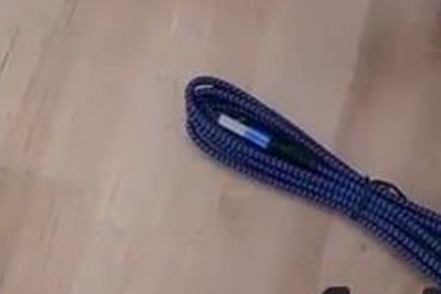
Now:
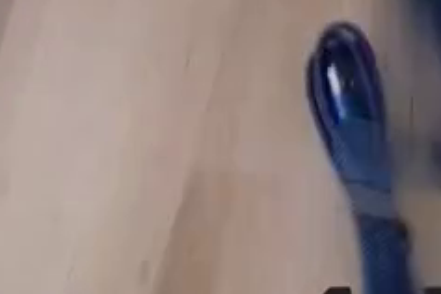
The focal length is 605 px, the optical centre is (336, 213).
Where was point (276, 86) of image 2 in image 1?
[93, 91]
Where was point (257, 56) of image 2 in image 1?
[77, 60]
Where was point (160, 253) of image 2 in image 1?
out of view
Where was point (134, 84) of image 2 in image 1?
out of view
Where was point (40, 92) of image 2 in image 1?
out of view
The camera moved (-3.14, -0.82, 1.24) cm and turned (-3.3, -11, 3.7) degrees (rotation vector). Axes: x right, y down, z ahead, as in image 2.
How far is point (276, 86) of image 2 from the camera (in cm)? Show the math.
In image 1: (93, 91)
Lens distortion: small
Corrected for the turn = (93, 91) rotated by (3.3, 11, -3.7) degrees = (210, 74)
Disparity in x = 210 - 276 = -66 px
Pixels from centre = 210 - 336 = -126 px
Depth = (focal length * move right - pixels from centre * move ahead) / disparity = (605 * (-3.14) - (-126) * 1.24) / (-66) = (-1899.7 - (-156.24)) / (-66) = -1743.46 / (-66) = 26.4 cm
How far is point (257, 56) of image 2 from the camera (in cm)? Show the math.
In image 1: (77, 60)
Lens distortion: small
Corrected for the turn = (77, 60) rotated by (3.3, 11, -3.7) degrees = (193, 46)
Disparity in x = 193 - 257 = -64 px
Pixels from centre = 193 - 336 = -143 px
Depth = (focal length * move right - pixels from centre * move ahead) / disparity = (605 * (-3.14) - (-143) * 1.24) / (-64) = (-1899.7 - (-177.32)) / (-64) = -1722.38 / (-64) = 26.9 cm
